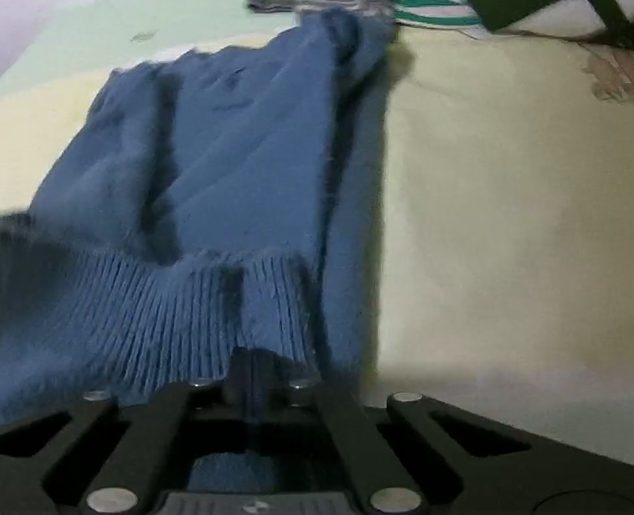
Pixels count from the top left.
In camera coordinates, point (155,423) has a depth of 8 cm.
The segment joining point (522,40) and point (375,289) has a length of 25 cm.
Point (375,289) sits 22 cm from the camera.
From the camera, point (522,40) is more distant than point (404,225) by 8 cm.
